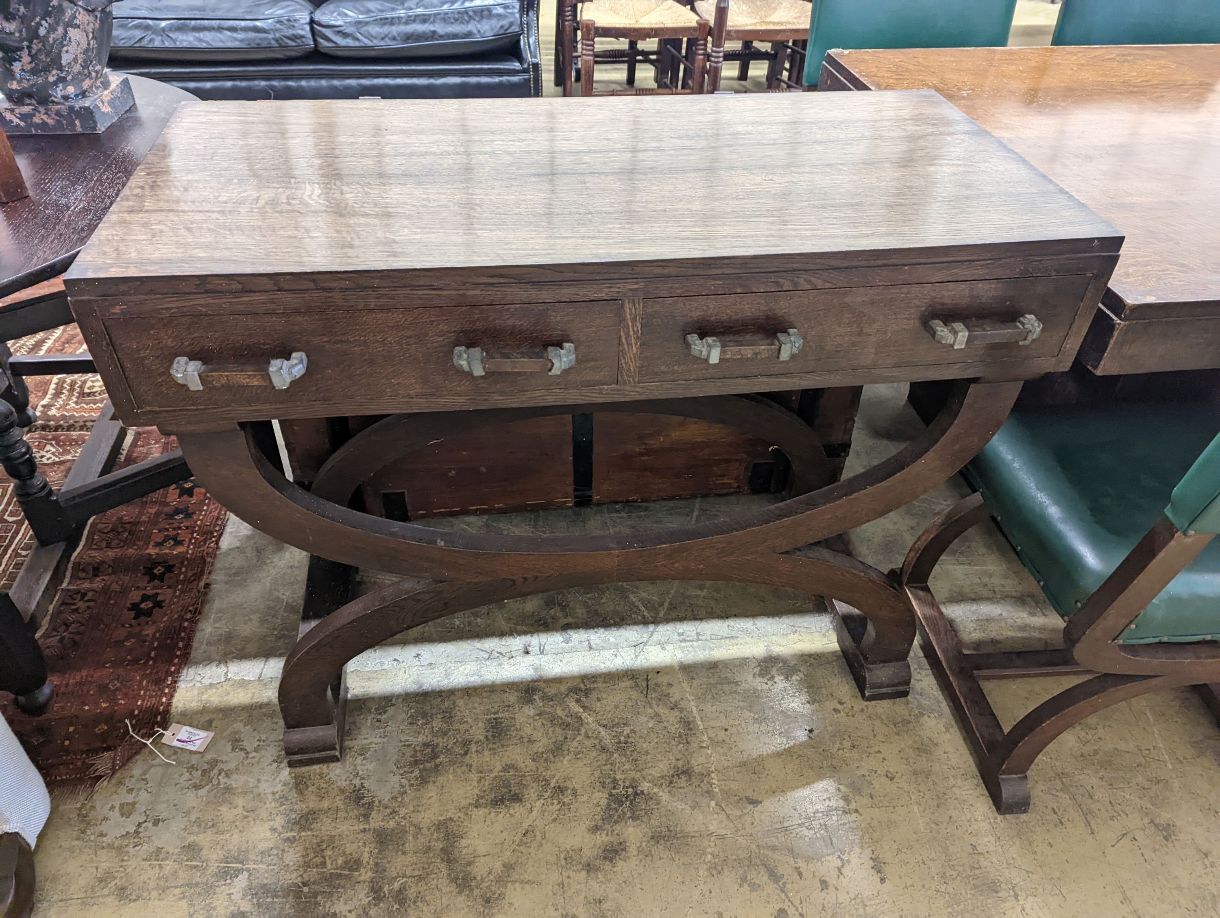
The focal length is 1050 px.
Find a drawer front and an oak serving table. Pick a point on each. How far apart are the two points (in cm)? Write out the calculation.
Drawer front: at (366, 352), depth: about 115.7 cm
Oak serving table: at (571, 318), depth: about 116.7 cm
Difference across the image: about 22.9 cm
Depth difference = 116.7 - 115.7 = 1.0 cm
Total distance = sqrt(difference across the image^2 + depth difference^2) = sqrt(22.9^2 + 1.0^2) = 22.9 cm
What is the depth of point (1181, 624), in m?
1.31
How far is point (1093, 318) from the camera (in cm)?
127.3
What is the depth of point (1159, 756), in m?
1.66
